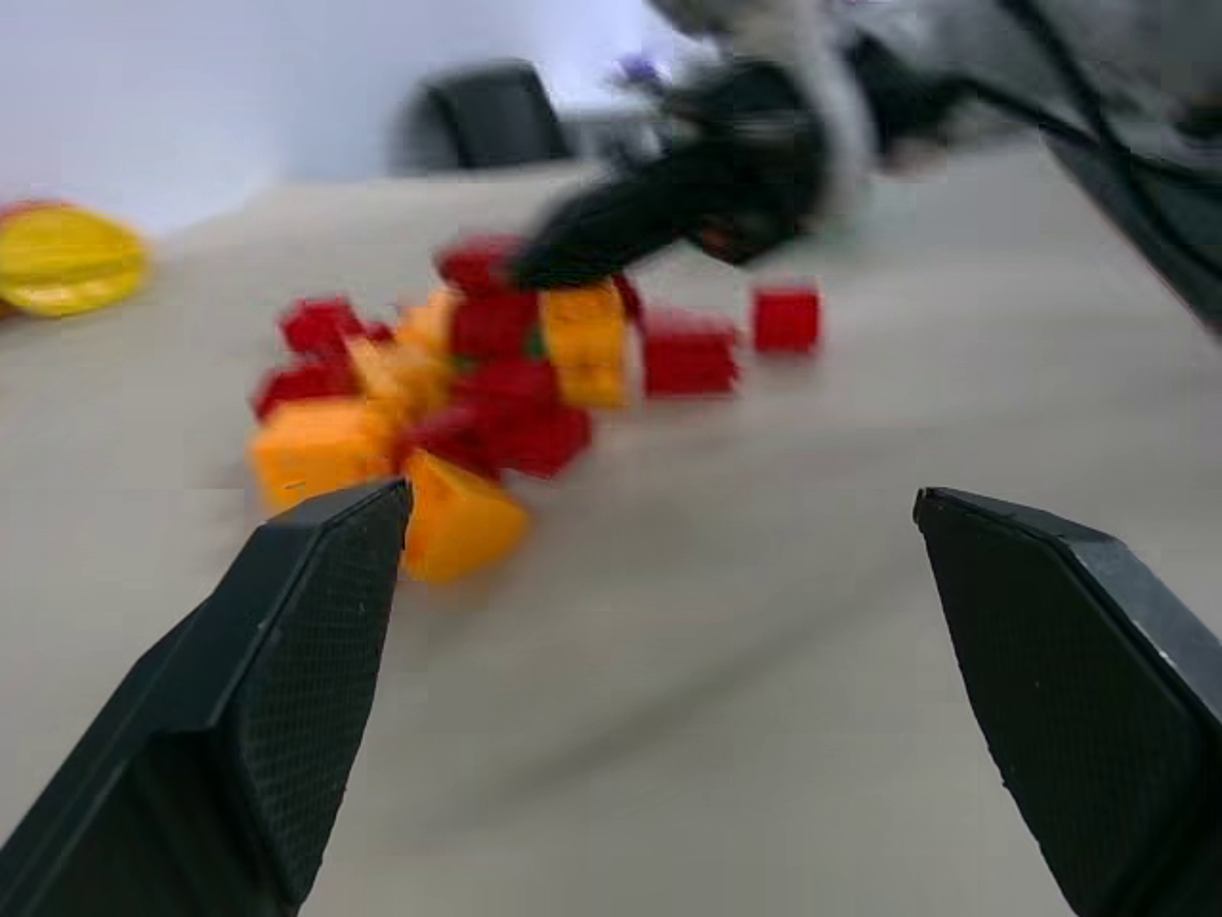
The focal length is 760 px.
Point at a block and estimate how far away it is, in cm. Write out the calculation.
Location: (329, 444)
Edge pixels: (253, 467), (388, 423)
Size in the image = √((388 − 253)² + (467 − 423)²) = 142 px
Real size ≈ 4.7 cm
Depth = focal length × real size / size in the image = 760 × 4.7 / 142 = 25.2 cm
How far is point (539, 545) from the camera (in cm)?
25.6
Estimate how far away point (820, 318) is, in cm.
34.4
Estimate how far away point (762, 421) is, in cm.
31.5
